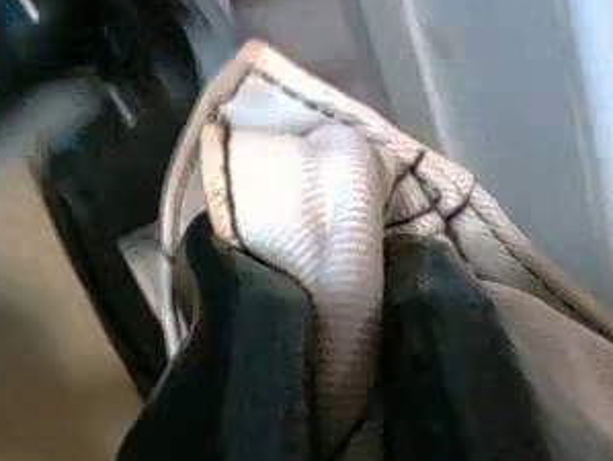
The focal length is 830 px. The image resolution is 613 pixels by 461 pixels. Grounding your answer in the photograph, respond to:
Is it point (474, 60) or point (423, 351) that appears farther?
point (474, 60)

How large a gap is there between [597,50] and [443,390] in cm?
20.2

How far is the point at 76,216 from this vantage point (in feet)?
1.446

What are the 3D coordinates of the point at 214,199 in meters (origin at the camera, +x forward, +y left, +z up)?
(0.092, 0.011, 0.004)

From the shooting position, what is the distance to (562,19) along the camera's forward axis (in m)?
0.237

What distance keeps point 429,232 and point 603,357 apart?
0.027m

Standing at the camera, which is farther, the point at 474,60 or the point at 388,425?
the point at 474,60

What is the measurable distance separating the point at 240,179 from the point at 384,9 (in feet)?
0.966

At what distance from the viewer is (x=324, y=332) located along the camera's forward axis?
0.250 ft

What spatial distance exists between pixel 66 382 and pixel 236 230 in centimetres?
40.7

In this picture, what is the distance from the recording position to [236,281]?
0.078 meters

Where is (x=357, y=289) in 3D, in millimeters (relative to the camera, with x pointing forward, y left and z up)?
(76, -4, -5)

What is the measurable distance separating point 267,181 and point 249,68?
33 mm

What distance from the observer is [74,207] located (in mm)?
440

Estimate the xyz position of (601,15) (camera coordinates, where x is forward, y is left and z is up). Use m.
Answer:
(0.237, -0.085, 0.062)

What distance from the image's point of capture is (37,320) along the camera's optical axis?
443 mm

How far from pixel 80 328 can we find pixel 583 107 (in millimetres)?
306

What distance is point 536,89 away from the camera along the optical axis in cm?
27.2

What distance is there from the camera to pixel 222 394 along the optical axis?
0.064 meters

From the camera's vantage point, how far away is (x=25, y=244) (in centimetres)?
43.0
